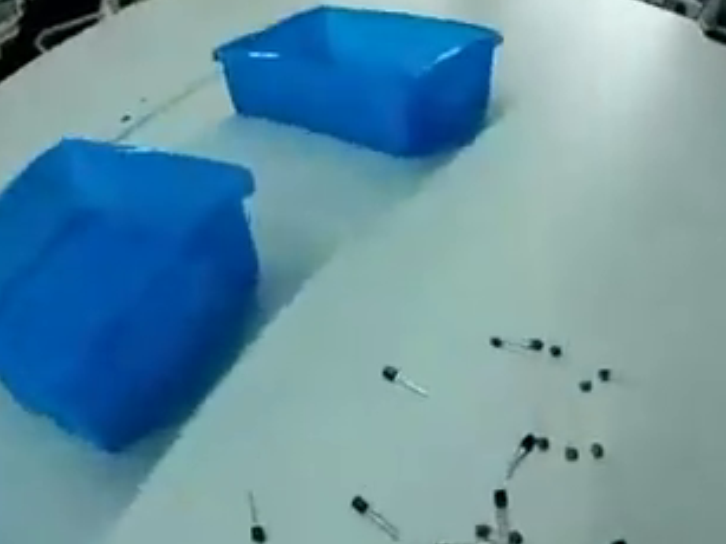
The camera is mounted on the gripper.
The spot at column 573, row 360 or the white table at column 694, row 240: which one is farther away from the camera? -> The white table at column 694, row 240
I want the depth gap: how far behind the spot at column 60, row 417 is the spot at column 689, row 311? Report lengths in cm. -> 4.0 centimetres
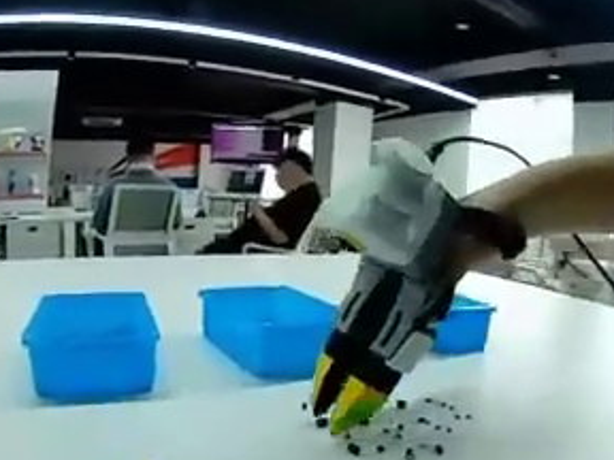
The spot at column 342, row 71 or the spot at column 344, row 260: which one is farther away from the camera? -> The spot at column 342, row 71
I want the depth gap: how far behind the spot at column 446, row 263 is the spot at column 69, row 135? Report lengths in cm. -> 431.7 centimetres
